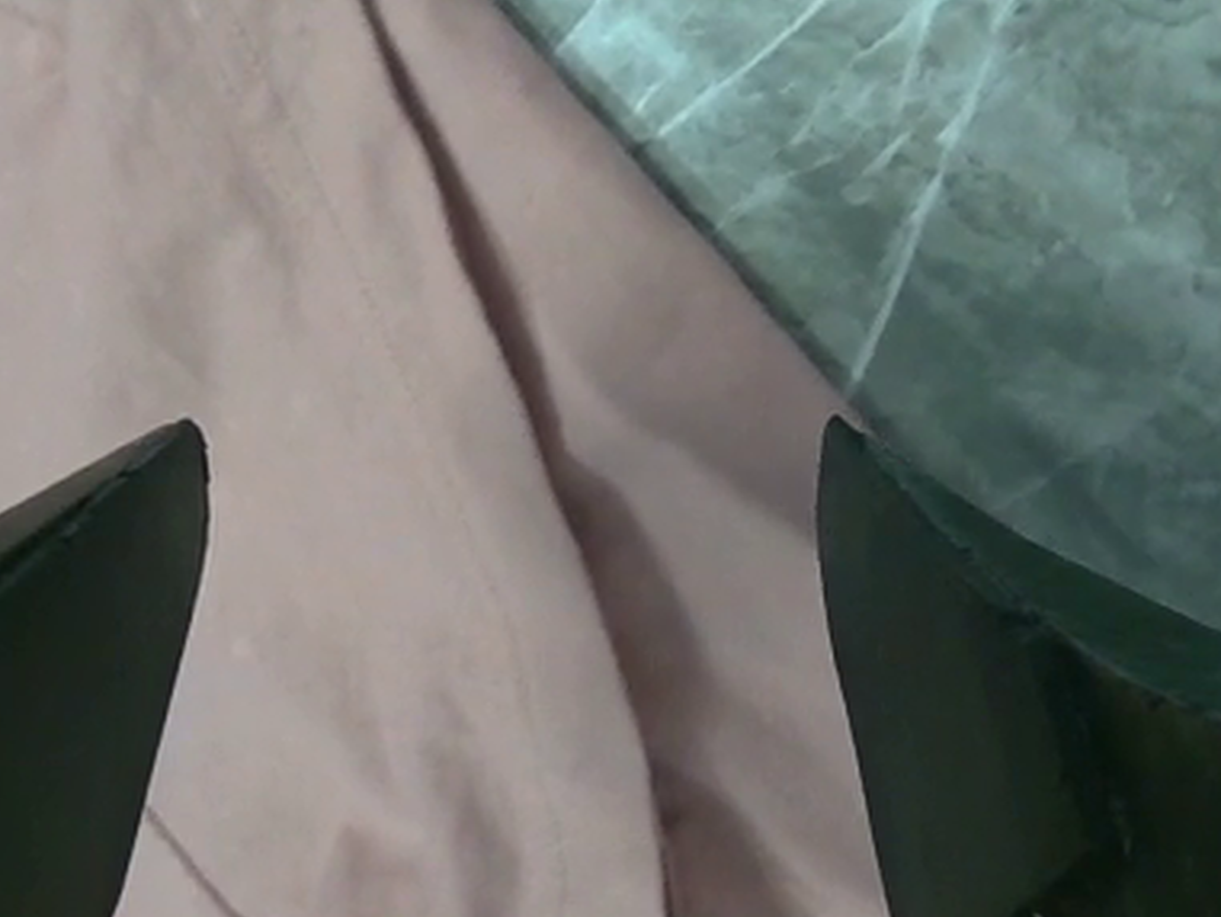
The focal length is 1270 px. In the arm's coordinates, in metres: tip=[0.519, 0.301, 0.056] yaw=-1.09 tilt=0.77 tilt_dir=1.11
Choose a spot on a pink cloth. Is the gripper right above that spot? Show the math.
Pink cloth: at (88, 120)
Spot straight below the gripper: (620, 382)
Gap right in the image ≈ -0.098 m
Gap up in the image ≈ 0.030 m
Image right, in the arm's axes = (cos(yaw), sin(yaw)) = (cos(-1.09), sin(-1.09)) = (0.462, -0.887)
Image up, in the arm's axes = (-sin(yaw), cos(yaw)) = (0.887, 0.462)
Move = gap right · image right + gap up · image up = -0.098 · (0.462, -0.887) + 0.030 · (0.887, 0.462) = (-0.019, 0.101) m
New position = tip + move = (0.519, 0.301) + (-0.019, 0.101) = (0.500, 0.402) m
Length of the move = √((-0.019)² + 0.101²) = 0.103 m
Lined up (within 0.02 m)? 0.103 ≥ 0.02, so no
